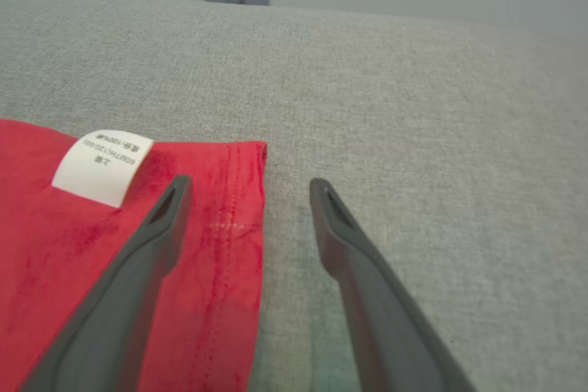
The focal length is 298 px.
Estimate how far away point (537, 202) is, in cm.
12.1
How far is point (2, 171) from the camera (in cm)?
12.6
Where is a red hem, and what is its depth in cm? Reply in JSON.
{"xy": [231, 209], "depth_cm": 11.6}
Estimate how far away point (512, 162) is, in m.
0.13
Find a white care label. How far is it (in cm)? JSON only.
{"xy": [102, 166], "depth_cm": 10.7}
